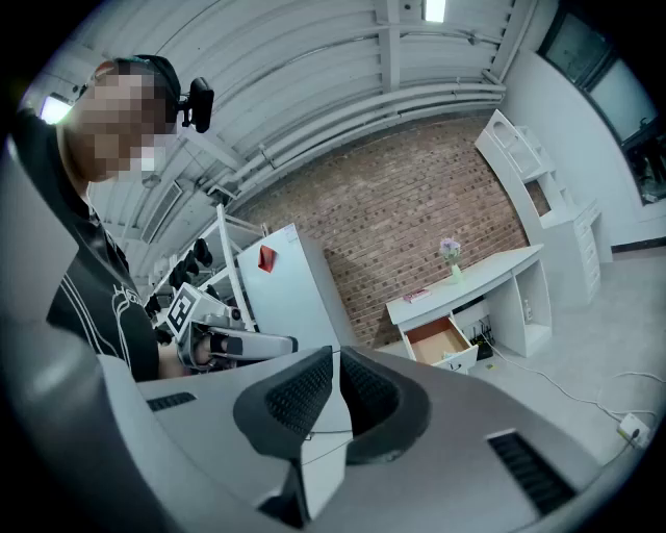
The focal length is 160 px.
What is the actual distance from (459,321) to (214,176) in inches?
123.44

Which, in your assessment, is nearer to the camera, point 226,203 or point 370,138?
point 370,138

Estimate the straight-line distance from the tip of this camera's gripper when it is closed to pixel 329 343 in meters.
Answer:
0.94

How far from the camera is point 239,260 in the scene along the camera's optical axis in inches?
44.39

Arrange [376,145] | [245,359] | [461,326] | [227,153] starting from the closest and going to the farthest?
[245,359]
[461,326]
[227,153]
[376,145]

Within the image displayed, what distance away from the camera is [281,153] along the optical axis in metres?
1.55

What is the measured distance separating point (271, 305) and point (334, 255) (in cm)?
83.1

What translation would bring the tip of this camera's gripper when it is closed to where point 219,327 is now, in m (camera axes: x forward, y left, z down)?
(0.067, 0.145, 0.029)

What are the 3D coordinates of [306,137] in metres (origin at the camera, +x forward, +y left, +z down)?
(1.503, 0.313, -1.468)

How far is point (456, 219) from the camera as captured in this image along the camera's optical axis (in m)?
1.35

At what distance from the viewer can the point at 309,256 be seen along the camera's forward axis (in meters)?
1.09

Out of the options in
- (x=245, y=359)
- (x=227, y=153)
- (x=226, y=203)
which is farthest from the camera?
(x=226, y=203)

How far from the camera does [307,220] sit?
5.655 ft

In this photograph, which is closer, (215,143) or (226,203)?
(215,143)

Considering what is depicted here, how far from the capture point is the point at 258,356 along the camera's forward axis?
0.516 ft

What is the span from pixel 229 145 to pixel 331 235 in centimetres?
170.8

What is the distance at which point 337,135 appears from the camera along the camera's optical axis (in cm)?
151.7

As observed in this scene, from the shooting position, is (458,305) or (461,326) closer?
(458,305)

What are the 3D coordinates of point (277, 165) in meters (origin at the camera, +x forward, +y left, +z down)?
(1.593, 0.656, -1.173)

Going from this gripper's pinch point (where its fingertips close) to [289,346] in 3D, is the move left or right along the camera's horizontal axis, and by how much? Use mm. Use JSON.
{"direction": "left", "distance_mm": 42}

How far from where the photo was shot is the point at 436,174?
1414 millimetres

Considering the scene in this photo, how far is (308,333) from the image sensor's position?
967 mm

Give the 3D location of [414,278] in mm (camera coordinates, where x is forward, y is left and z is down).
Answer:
(1422, -784, 125)

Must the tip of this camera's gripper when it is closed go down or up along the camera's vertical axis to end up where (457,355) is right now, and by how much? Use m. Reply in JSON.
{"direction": "down", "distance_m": 0.366}

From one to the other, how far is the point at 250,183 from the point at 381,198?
156.1cm

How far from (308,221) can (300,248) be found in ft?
2.65

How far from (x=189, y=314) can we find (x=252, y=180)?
6.629 feet
